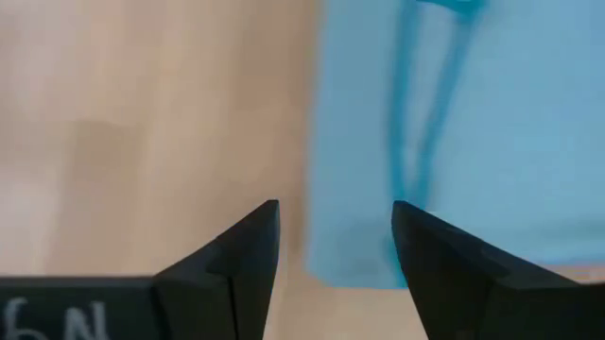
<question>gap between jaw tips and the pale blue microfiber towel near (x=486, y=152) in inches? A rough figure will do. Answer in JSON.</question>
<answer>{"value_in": 5}</answer>
